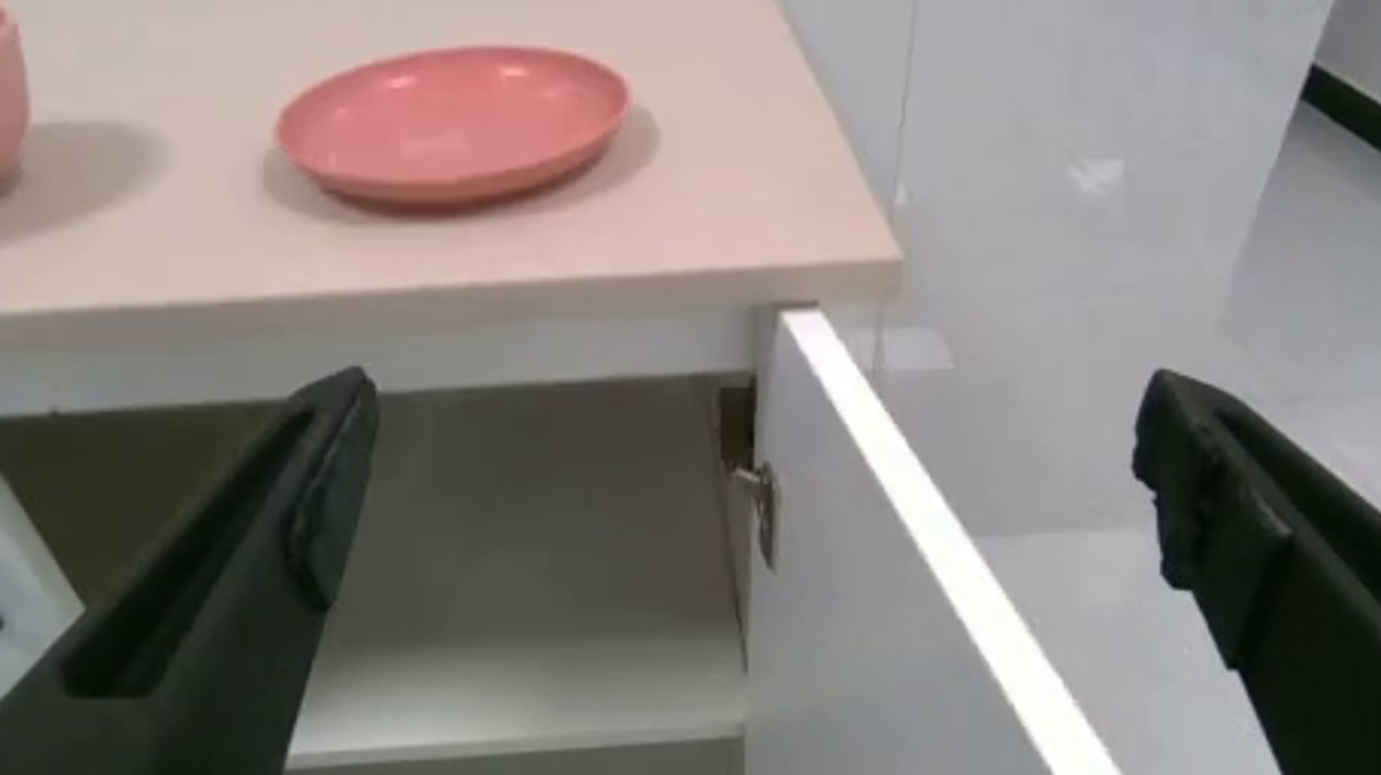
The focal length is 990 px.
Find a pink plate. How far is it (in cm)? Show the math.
Location: (452, 125)
Edges: (280, 142), (624, 111)
Span in the image = √((624 − 280)² + (142 − 111)²) = 345 px
True span ≈ 16.0 cm
Distance = focal length × true span / span in the image = 990 × 16.0 / 345 = 45.9 cm
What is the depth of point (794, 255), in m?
0.384
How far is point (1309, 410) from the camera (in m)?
1.381
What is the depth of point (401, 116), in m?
0.502
